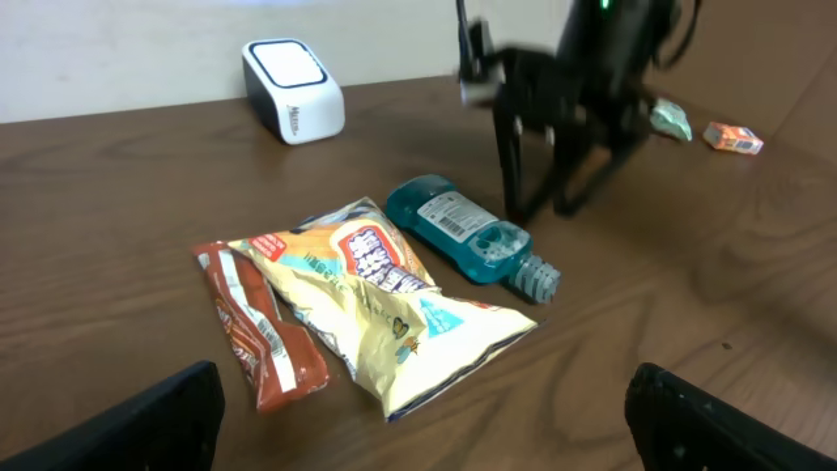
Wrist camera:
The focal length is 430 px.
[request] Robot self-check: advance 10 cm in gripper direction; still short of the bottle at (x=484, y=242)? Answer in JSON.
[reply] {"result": true}
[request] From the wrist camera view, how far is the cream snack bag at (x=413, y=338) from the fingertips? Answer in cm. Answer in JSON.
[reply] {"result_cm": 15.0}
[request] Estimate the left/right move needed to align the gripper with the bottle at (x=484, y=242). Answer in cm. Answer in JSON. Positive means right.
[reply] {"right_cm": 5.4}
